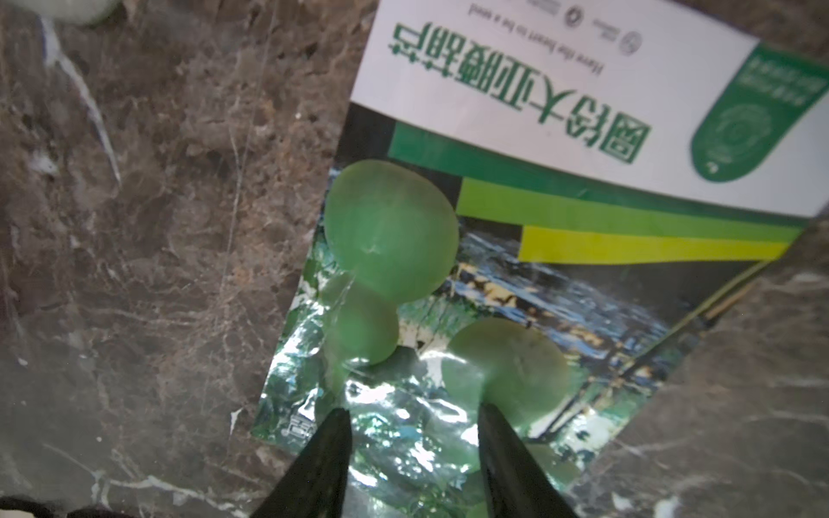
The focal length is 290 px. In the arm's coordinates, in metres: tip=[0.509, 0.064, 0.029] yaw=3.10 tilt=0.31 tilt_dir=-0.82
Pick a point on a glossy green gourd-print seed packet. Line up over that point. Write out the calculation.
Glossy green gourd-print seed packet: at (577, 173)
Going straight down, the gripper lands at: (421, 398)
Gap right in the picture ≈ 0.041 m
Gap up in the picture ≈ 0.074 m
Picture right, in the arm's axes = (cos(yaw), sin(yaw)) = (cos(3.10), sin(3.10)) = (-0.999, 0.042)
Picture up, in the arm's axes = (-sin(yaw), cos(yaw)) = (-0.042, -0.999)
Move = gap right × picture right + gap up × picture up = 0.041 × (-0.999, 0.042) + 0.074 × (-0.042, -0.999) = (-0.044, -0.072) m
New position = tip + move = (0.509, 0.064) + (-0.044, -0.072) = (0.465, -0.008) m
Length of the move = √((-0.044)² + (-0.072)²) = 0.084 m
Already lined up (within 0.02 m)? 0.084 ≥ 0.02, so no
